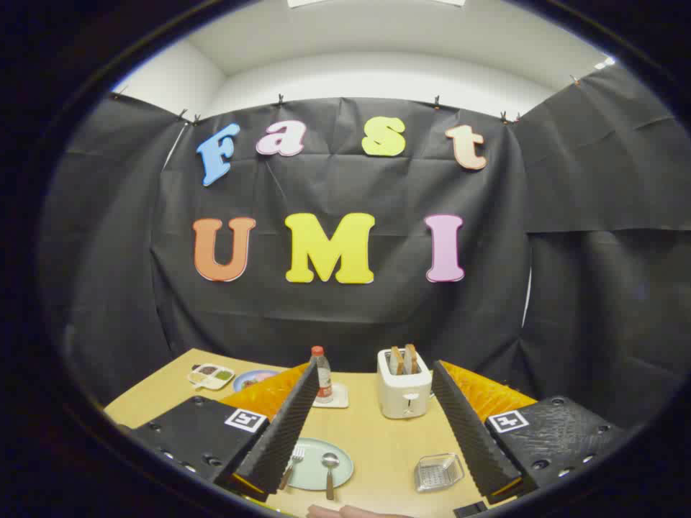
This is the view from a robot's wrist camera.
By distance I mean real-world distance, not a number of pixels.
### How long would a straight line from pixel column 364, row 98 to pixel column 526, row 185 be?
That's roughly 93.5cm.

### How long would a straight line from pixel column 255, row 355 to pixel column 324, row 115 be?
That's roughly 130.9cm.

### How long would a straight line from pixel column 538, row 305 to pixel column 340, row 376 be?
That's roughly 85.1cm.

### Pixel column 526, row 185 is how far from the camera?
Maybe 76.2cm.

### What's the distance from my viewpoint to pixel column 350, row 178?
It's about 89.2cm away.

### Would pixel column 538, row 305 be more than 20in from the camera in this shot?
yep

